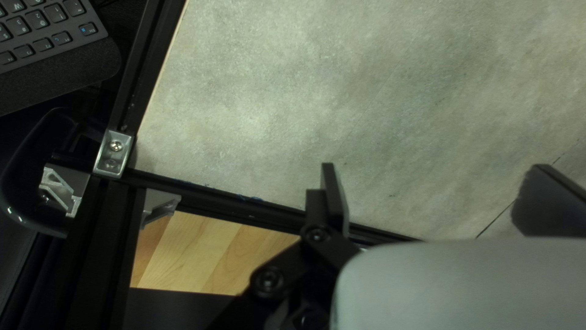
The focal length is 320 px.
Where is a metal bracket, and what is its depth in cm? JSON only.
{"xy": [108, 166], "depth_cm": 24.6}
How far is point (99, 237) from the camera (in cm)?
20.6
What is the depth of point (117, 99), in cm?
23.8
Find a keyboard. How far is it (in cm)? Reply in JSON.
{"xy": [47, 27], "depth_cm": 33.0}
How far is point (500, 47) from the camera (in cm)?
29.8
